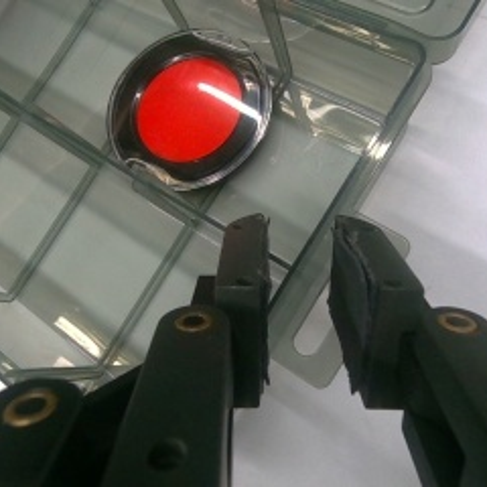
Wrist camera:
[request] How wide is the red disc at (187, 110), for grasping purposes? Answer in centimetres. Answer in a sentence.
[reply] The span of the red disc at (187, 110) from edge to edge is 3.9 cm.
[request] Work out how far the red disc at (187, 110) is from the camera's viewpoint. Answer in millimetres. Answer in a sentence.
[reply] The camera is separated from the red disc at (187, 110) by 155 mm.
